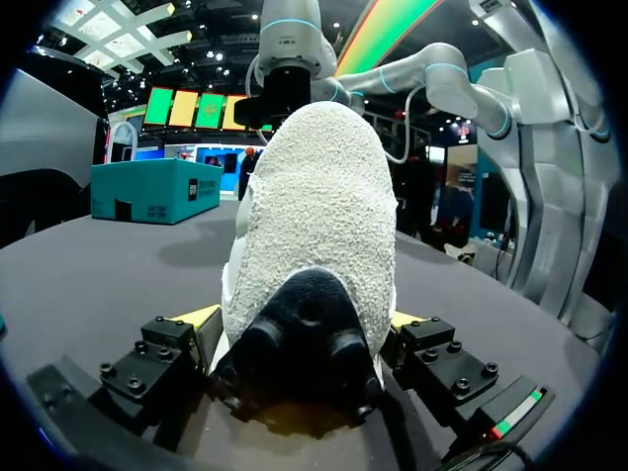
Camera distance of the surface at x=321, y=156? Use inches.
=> About 3.0 in
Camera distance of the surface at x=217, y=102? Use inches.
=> About 177.6 in
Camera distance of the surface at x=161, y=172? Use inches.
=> About 13.2 in
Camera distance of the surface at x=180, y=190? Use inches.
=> About 15.1 in
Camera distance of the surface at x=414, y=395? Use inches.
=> About 3.3 in
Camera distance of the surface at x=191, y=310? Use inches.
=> About 5.4 in
